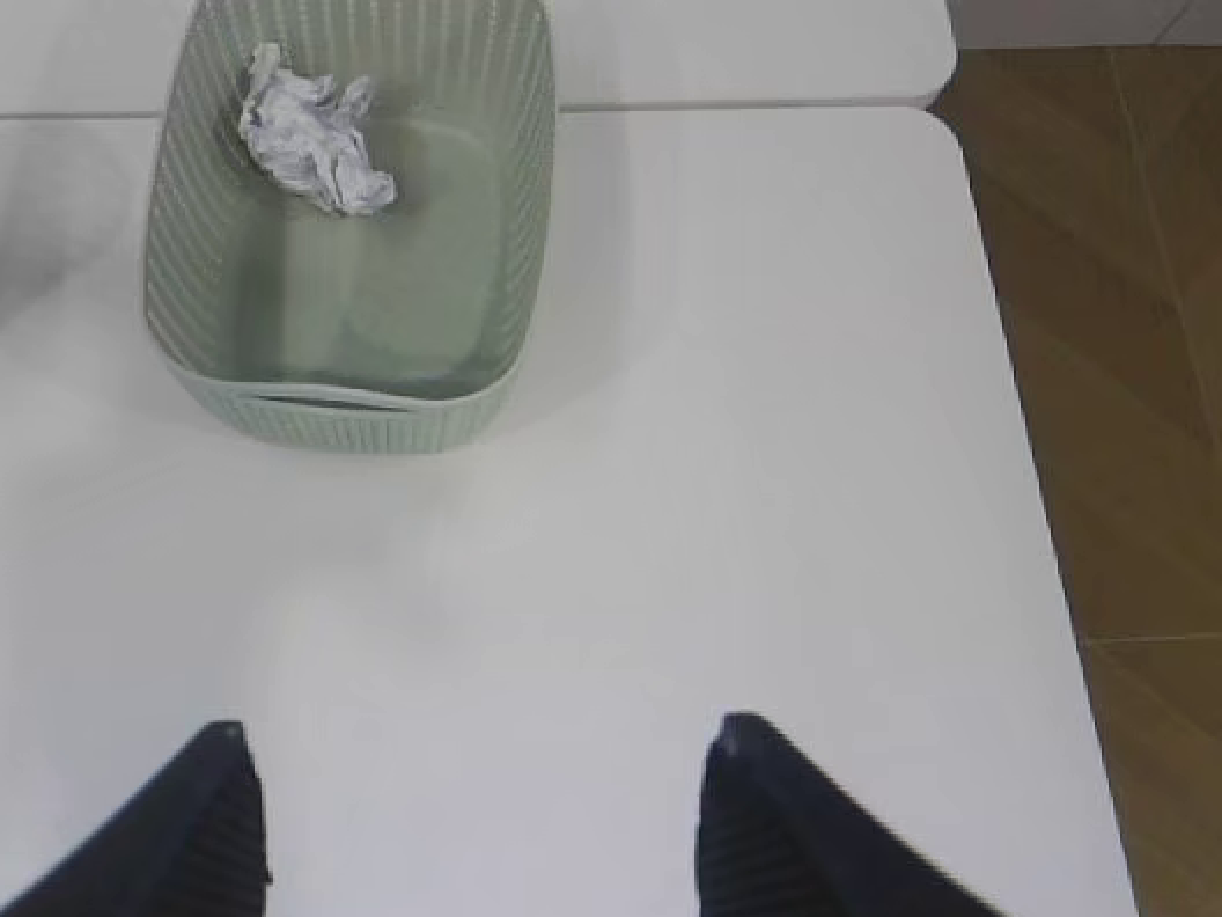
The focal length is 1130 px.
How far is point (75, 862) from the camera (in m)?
0.088
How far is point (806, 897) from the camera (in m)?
0.086
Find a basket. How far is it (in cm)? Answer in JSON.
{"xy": [346, 334], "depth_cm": 52.7}
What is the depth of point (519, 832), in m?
0.462
